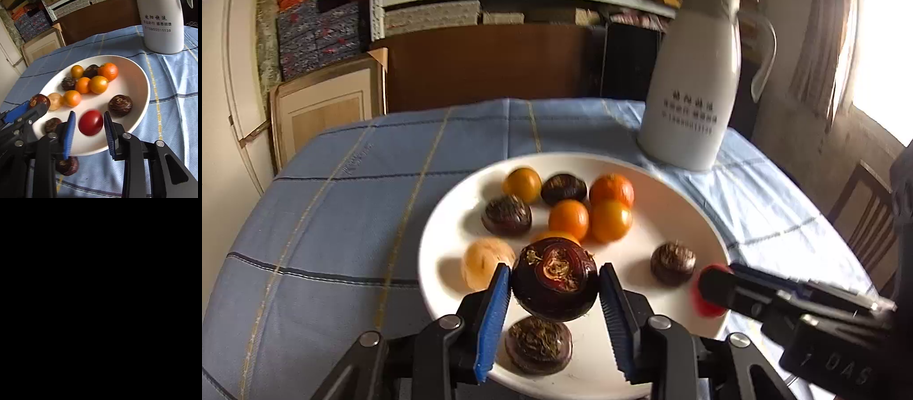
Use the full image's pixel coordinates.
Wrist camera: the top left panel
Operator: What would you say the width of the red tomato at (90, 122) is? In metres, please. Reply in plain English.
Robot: The width of the red tomato at (90, 122) is 0.031 metres.
